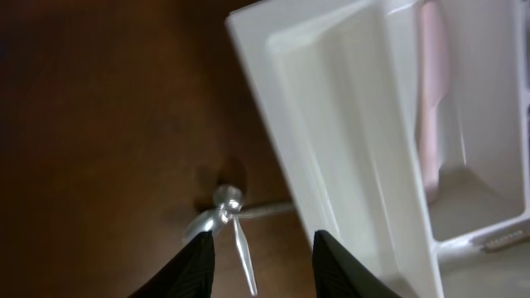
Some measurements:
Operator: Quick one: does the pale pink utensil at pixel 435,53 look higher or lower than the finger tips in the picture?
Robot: Higher.
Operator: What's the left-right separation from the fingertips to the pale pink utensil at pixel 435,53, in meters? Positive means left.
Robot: -0.139
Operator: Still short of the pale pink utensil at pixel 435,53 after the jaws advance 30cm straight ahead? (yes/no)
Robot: No.
